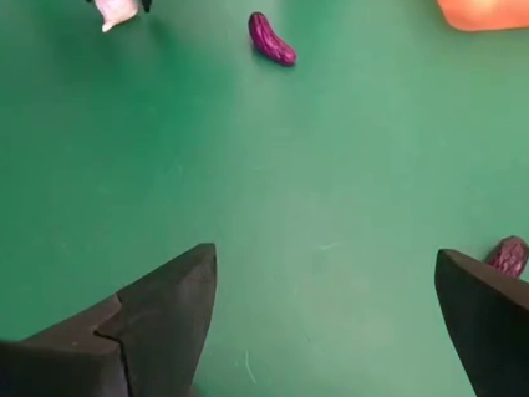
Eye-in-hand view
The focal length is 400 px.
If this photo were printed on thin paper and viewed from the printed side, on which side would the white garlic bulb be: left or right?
Left
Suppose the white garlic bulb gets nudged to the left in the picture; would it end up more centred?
No
